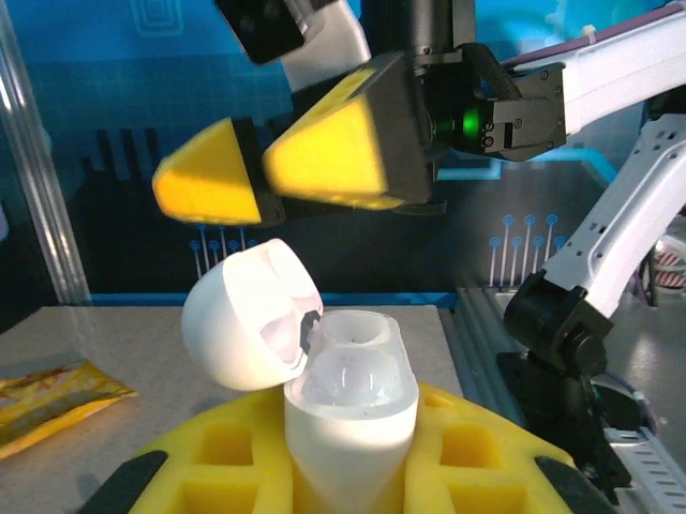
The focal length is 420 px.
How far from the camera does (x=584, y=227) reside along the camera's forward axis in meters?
0.41

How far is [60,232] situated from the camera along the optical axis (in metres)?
0.75

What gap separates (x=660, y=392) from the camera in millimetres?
483

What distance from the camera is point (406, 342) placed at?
59.6 centimetres

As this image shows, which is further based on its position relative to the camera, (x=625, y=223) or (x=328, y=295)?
(x=328, y=295)

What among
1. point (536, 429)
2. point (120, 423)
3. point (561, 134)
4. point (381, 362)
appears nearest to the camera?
point (381, 362)

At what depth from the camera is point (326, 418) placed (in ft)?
0.18

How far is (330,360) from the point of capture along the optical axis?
0.07 metres

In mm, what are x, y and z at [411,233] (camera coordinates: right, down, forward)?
(118, -39, 723)

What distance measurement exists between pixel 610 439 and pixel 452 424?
17.97 inches

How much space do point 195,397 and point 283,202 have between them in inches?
14.20

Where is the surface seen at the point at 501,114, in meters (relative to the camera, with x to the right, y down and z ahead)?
(0.101, -0.091, 0.264)

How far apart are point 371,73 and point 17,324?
79.0 centimetres

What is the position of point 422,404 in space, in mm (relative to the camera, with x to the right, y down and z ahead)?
(14, 27, 75)

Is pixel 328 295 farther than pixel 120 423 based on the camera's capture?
Yes

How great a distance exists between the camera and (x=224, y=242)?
75.5 centimetres

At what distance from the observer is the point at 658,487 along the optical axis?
14.35 inches

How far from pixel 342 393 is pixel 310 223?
67.6 centimetres

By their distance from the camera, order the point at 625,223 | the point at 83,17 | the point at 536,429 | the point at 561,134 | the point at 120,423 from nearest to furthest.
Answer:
the point at 561,134 → the point at 625,223 → the point at 536,429 → the point at 120,423 → the point at 83,17

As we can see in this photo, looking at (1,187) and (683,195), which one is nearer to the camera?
(683,195)

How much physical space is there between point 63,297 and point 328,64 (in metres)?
0.80

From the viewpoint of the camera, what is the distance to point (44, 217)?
728 millimetres

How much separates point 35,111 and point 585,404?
89.5cm
